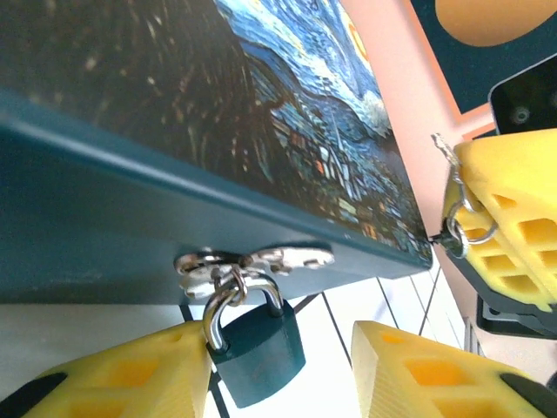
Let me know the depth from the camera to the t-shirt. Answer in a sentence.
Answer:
I'd need a view that shows the t-shirt, and this one doesn't.
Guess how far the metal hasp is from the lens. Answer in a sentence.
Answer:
The photo places the metal hasp at a depth of 3 in.
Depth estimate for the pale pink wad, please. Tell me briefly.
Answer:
I can't see the pale pink wad here.
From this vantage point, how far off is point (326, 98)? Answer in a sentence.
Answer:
Relative to the camera, point (326, 98) sits at a depth of 3 in.
